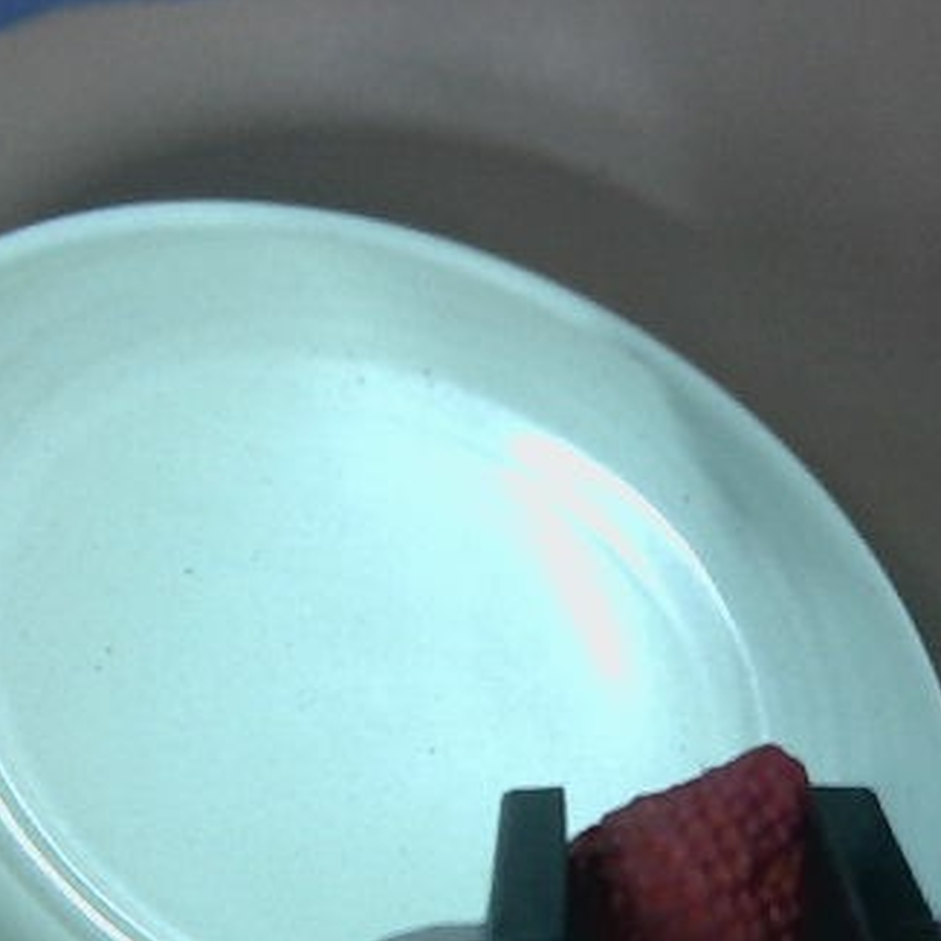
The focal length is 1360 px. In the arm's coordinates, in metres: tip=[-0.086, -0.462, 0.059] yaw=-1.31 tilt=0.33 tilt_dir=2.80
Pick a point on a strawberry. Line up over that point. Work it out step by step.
Strawberry: pixel (684, 884)
Where the gripper would land: (694, 873)
Gap right in the image ≈ 0.002 m
Gap up in the image ≈ 0.014 m
Image right, in the arm's axes = (cos(yaw), sin(yaw)) = (cos(-1.31), sin(-1.31)) = (0.258, -0.966)
Image up, in the arm's axes = (-sin(yaw), cos(yaw)) = (0.966, 0.258)
Move = gap right * image right + gap up * image up = 0.002 * (0.258, -0.966) + 0.014 * (0.966, 0.258) = (0.014, 0.002) m
Goal = tip + move = (-0.086, -0.462) + (0.014, 0.002) = (-0.072, -0.460) m
Distance to move = sqrt(0.014^2 + 0.002^2) = 0.014 m
Lined up already (within 0.02 m)? 0.014 < 0.02, so yes
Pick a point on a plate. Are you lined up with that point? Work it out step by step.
Plate: pixel (209, 542)
Where the gripper would land: (694, 873)
Gap right in the image ≈ -0.087 m
Gap up in the image ≈ 0.009 m
Image right, in the arm's axes = (cos(yaw), sin(yaw)) = (cos(-1.31), sin(-1.31)) = (0.258, -0.966)
Image up, in the arm's axes = (-sin(yaw), cos(yaw)) = (0.966, 0.258)
Move = gap right * image right + gap up * image up = -0.087 * (0.258, -0.966) + 0.009 * (0.966, 0.258) = (-0.014, 0.086) m
Goal = tip + move = (-0.086, -0.462) + (-0.014, 0.086) = (-0.100, -0.376) m
Distance to move = sqrt((-0.014)^2 + 0.086^2) = 0.087 m
Lined up (within 0.02 m)? 0.087 >= 0.02, so no
